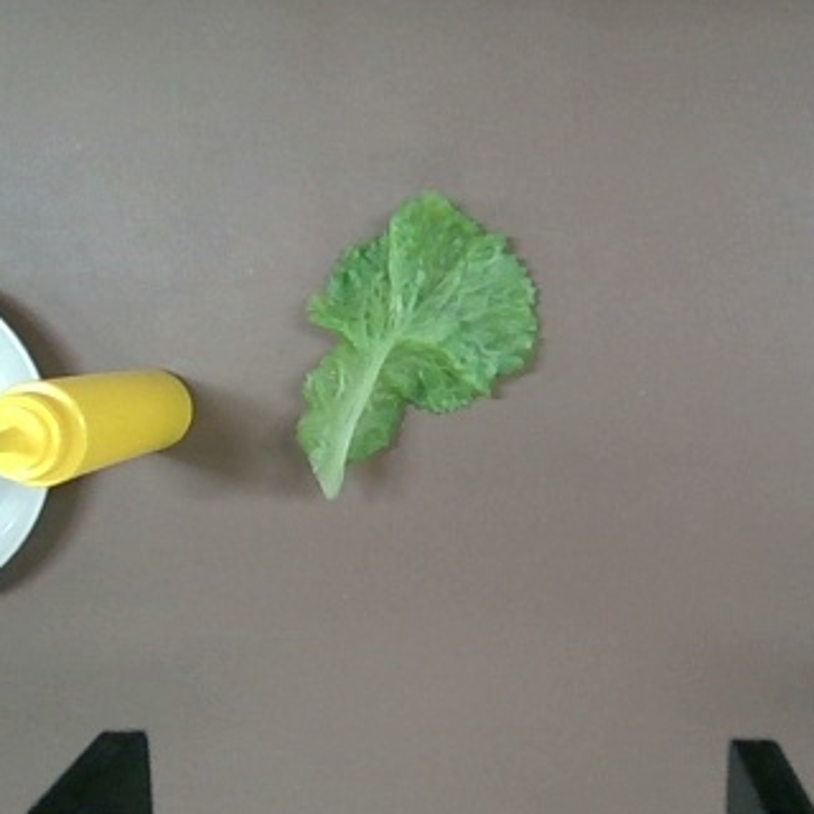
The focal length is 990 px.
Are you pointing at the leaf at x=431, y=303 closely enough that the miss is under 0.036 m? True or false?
False.
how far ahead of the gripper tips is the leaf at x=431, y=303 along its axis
Approximately 39.7 cm.
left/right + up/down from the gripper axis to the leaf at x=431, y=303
Left by 3.1 cm / up by 7.0 cm.
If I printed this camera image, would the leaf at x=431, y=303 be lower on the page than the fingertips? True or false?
False.
